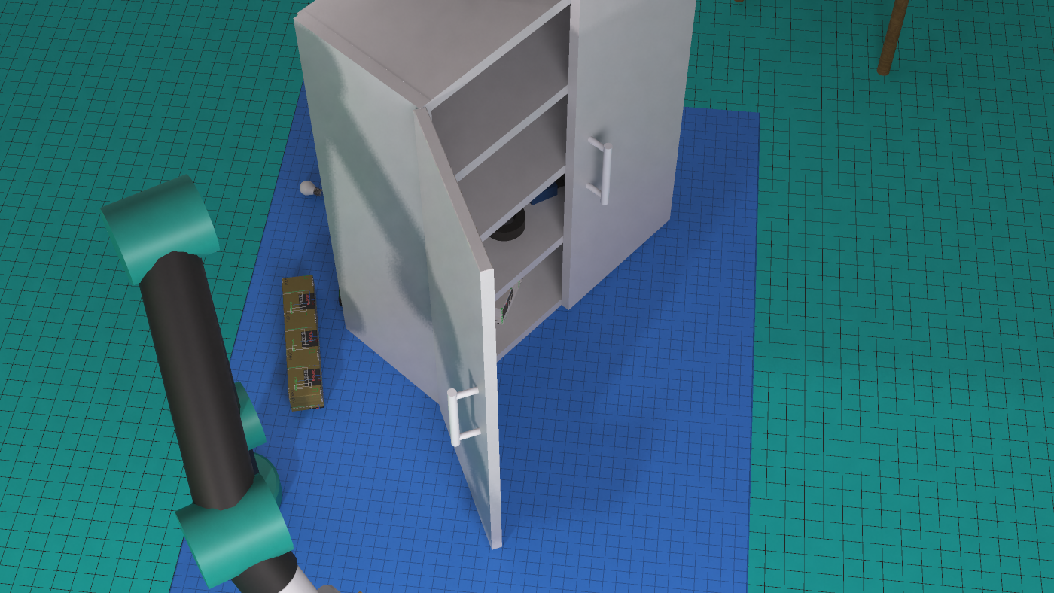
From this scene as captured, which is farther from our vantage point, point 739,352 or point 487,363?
point 739,352

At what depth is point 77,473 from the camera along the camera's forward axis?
283.4 cm

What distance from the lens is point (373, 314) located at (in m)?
2.093

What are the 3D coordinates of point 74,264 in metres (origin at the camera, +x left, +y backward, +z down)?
(0.911, -3.113, -0.064)

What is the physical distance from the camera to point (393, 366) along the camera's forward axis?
216.0 cm

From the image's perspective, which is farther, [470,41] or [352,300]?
[352,300]

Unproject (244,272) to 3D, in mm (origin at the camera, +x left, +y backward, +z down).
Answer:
(568, -3101, -48)

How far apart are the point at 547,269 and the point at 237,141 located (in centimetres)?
128.0

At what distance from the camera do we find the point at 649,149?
6.906 feet

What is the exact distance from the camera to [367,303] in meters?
2.083

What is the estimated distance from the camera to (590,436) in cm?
209.6

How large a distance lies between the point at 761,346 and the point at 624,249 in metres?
0.832

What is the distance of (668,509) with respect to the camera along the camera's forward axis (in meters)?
2.032

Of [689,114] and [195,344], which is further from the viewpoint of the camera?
[689,114]

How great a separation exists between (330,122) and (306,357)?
438 millimetres

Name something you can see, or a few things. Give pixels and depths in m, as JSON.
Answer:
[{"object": "box", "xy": [302, 343], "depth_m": 2.141}]

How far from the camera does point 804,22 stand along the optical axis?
138.25 inches

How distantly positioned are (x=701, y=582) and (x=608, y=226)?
508 millimetres
